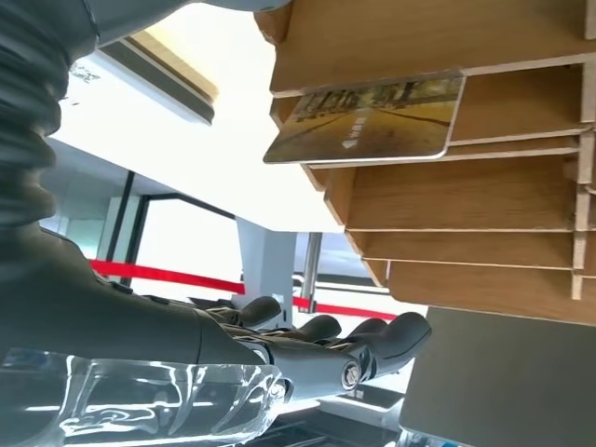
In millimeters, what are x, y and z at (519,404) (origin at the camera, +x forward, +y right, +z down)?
(233, 135, 111)

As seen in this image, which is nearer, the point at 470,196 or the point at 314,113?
the point at 314,113

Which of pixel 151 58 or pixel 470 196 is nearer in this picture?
pixel 470 196

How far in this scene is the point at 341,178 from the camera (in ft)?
0.639

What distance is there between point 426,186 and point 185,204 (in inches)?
147.17

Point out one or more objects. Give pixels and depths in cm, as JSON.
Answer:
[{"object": "room key card", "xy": [370, 120], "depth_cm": 11.3}]

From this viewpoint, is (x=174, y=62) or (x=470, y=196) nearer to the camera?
(x=470, y=196)

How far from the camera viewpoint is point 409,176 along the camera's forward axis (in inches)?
7.57

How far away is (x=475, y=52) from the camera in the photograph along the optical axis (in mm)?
109

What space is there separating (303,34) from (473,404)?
0.238 m

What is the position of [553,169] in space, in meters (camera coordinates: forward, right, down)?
(0.155, 0.103, -0.022)

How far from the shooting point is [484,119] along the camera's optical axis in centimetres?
13.0

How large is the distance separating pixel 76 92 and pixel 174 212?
3.520 meters

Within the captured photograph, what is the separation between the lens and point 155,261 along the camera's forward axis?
11.756 ft

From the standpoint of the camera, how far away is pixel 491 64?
0.106m

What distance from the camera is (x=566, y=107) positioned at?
116 mm

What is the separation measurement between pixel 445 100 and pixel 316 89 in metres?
0.046

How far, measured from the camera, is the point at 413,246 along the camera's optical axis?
0.654ft
